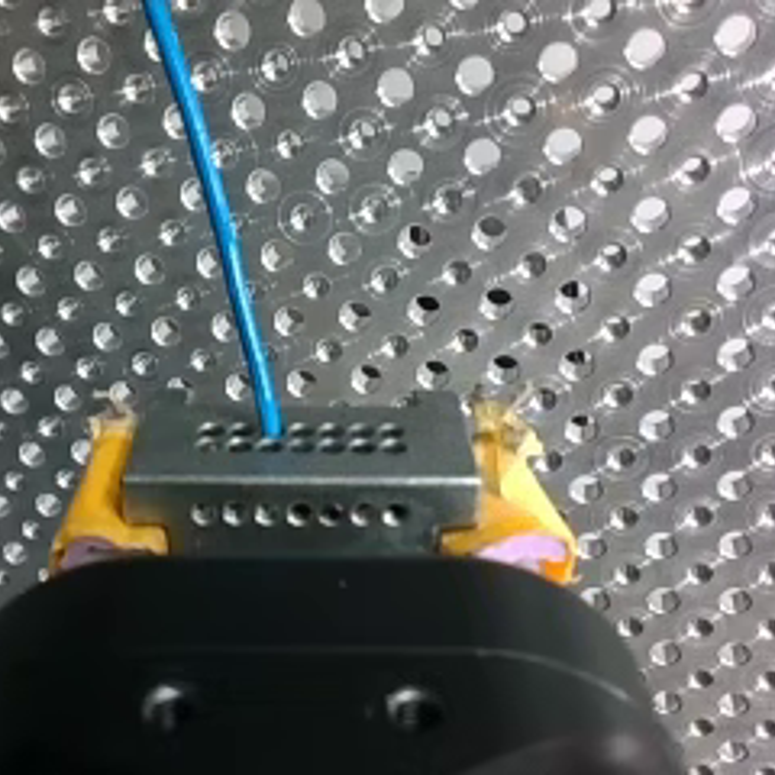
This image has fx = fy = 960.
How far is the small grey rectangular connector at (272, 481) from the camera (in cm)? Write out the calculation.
Actual span ≈ 4.3 cm
Edge pixels: (123, 489), (475, 471)
Apparent span = √((475 - 123)² + (489 - 471)²) = 352 px
Distance from the camera = focal length × actual span / apparent span = 960 × 4.3 / 352 = 11.7 cm
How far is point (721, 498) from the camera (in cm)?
27.8
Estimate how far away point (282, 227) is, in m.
0.273
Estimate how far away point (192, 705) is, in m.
0.076
